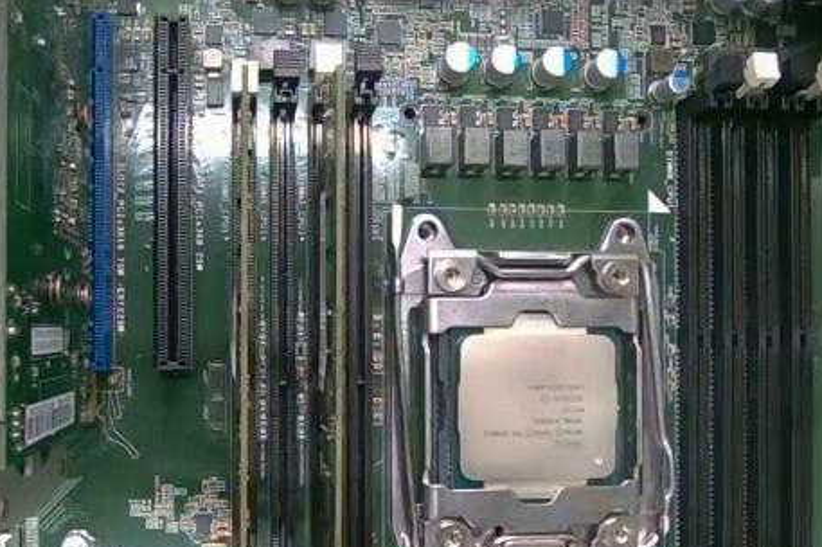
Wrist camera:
The processor width?
44 mm

Find the distance between the end latches and the camera.
172 mm

Checking: how far is the end latches at [322, 60] from the processor at [538, 405]?
104 mm

